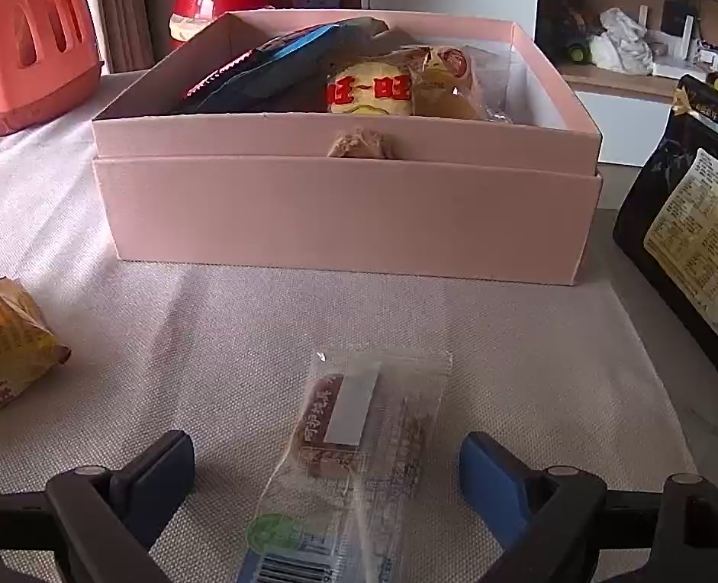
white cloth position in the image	(240,326)
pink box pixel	(348,219)
